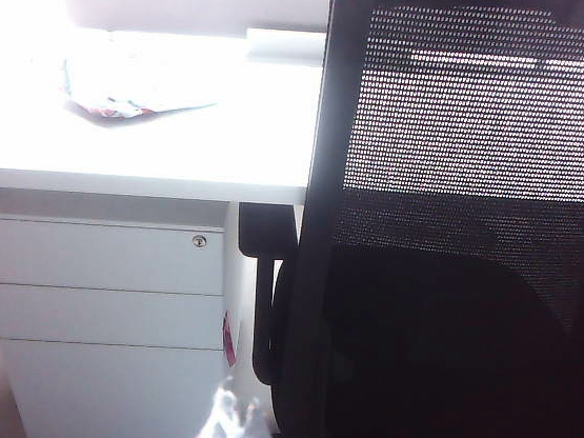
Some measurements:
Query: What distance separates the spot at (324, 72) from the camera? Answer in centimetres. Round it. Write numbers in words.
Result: forty-one centimetres
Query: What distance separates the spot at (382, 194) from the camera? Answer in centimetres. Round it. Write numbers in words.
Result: forty-nine centimetres
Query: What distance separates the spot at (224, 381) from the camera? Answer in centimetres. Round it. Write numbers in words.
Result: ninety-one centimetres
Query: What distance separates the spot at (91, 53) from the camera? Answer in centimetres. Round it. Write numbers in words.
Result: seventy-two centimetres
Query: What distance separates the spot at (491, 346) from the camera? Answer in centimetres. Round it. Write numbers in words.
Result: sixty centimetres
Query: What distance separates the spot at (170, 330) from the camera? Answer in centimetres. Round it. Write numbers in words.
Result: eighty-three centimetres
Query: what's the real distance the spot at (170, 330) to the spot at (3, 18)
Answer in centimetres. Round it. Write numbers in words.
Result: ninety centimetres
